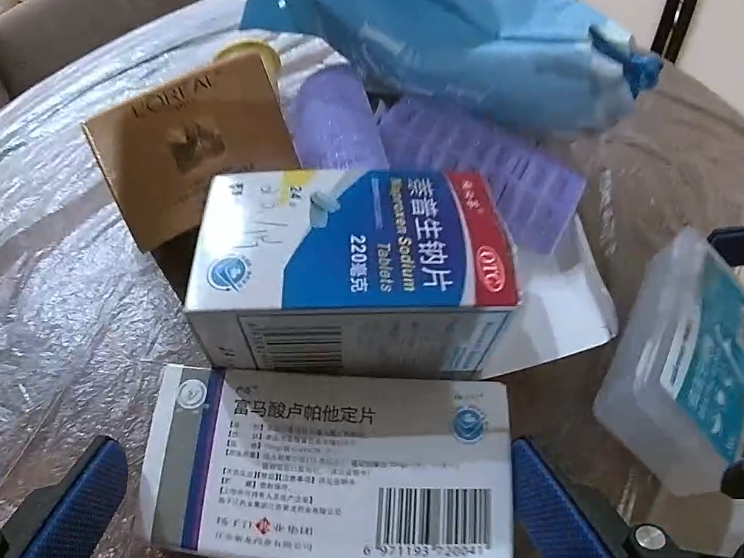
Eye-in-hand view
In real life, the medicine box at pixel (339, 272) is about 2.9 in long.
The width across the medicine box at pixel (339, 272) works out to 2.0 in.
